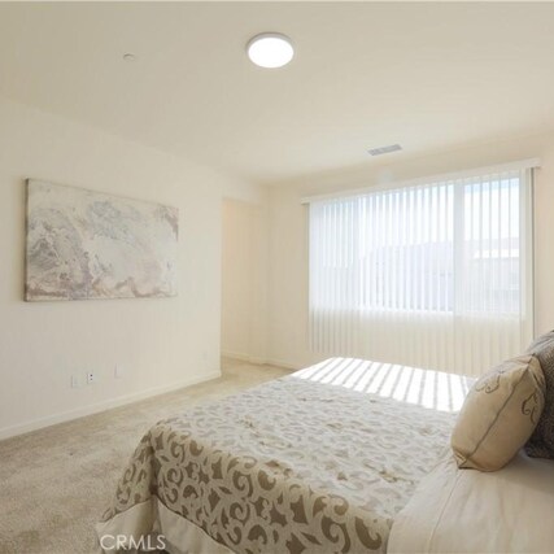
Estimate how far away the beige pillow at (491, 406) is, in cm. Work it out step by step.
Edges: (526, 354), (480, 471)
Real size ≈ 38.1 cm
Size in pixels = √((526 - 480)² + (471 - 354)²) = 126 px
Focal length ≈ 360 px
Depth = focal length · real size / size in pixels = 360 · 38.1 / 126 = 108.9 cm
